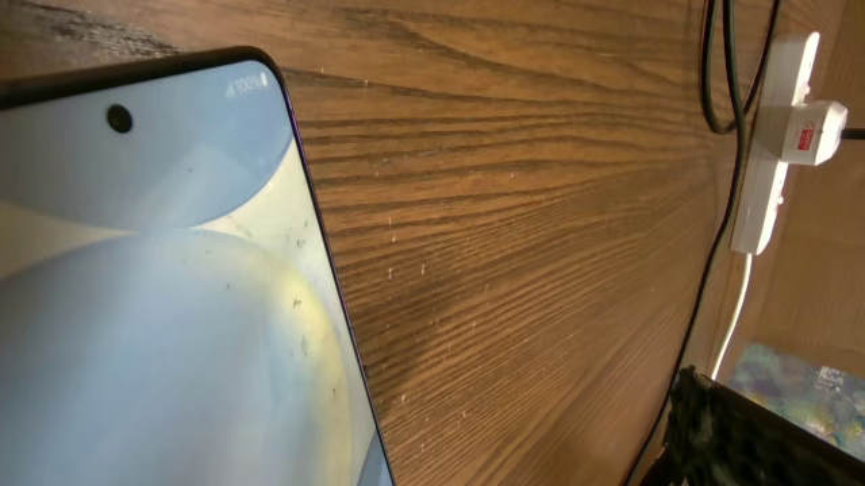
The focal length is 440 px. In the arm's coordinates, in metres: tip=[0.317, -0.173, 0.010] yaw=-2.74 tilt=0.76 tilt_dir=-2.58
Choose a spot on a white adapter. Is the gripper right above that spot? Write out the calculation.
White adapter: pixel (798, 127)
Going straight down, the gripper lands at: (348, 339)
Error right in the image ≈ 0.434 m
Error up in the image ≈ 0.034 m
Image right, in the arm's axes = (cos(yaw), sin(yaw)) = (cos(-2.74), sin(-2.74)) = (-0.920, -0.391)
Image up, in the arm's axes = (-sin(yaw), cos(yaw)) = (0.391, -0.920)
Move = error right · image right + error up · image up = 0.434 · (-0.920, -0.391) + 0.034 · (0.391, -0.920) = (-0.386, -0.201) m
New position = tip + move = (0.317, -0.173) + (-0.386, -0.201) = (-0.069, -0.374) m
Distance to move = √((-0.386)² + (-0.201)²) = 0.435 m
Lined up (within 0.02 m)? 0.435 ≥ 0.02, so no
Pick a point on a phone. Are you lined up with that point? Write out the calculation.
Phone: pixel (181, 373)
Going straight down, the gripper lands at: (348, 339)
Error right in the image ≈ -0.040 m
Error up in the image ≈ 0.013 m, after correcting for the viewing angle (in raw pixels, the point is below the landing spot)
Image right, in the arm's axes = (cos(yaw), sin(yaw)) = (cos(-2.74), sin(-2.74)) = (-0.920, -0.391)
Image up, in the arm's axes = (-sin(yaw), cos(yaw)) = (0.391, -0.920)
Move = error right · image right + error up · image up = -0.040 · (-0.920, -0.391) + 0.013 · (0.391, -0.920) = (0.042, 0.004) m
New position = tip + move = (0.317, -0.173) + (0.042, 0.004) = (0.359, -0.169) m
Distance to move = √(0.042² + 0.004²) = 0.042 m
Lined up (within 0.02 m)? 0.042 ≥ 0.02, so no
